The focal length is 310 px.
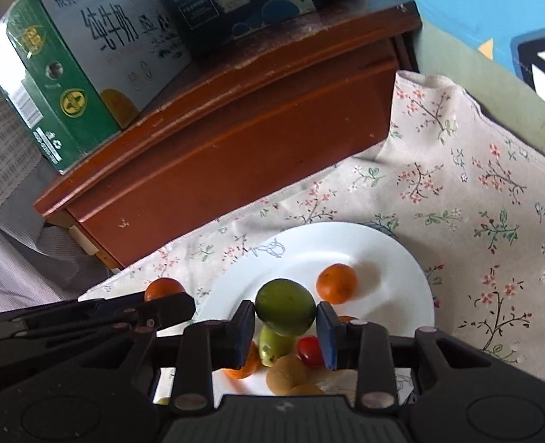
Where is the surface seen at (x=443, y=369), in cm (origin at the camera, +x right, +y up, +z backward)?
(4.0, -3.5, -6.1)

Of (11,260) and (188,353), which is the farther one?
(11,260)

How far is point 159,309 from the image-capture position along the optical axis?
155 mm

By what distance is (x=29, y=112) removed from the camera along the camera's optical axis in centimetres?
25.8

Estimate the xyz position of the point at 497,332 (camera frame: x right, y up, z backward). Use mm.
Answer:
(155, -76, -170)

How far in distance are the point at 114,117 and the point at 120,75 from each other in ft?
0.206

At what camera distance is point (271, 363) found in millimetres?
214

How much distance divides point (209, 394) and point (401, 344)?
0.058 meters

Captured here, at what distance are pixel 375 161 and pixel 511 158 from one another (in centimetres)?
17.2

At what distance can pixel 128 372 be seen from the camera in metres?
0.063

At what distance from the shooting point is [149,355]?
7.7cm

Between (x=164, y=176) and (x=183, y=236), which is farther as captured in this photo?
(x=183, y=236)

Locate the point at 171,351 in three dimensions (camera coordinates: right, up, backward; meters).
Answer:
(-0.031, -0.039, -0.087)

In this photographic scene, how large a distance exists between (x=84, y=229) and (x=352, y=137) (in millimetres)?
360

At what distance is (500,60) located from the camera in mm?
150

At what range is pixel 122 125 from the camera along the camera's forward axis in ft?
0.940

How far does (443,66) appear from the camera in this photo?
239mm

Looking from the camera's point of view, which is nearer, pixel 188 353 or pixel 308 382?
pixel 188 353

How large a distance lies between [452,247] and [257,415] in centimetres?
23.5

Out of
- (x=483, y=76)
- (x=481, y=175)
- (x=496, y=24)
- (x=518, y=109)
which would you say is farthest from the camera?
(x=481, y=175)

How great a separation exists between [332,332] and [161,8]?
1.829 ft

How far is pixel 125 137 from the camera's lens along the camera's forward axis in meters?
0.286

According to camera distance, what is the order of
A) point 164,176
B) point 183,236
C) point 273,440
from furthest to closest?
point 183,236
point 164,176
point 273,440
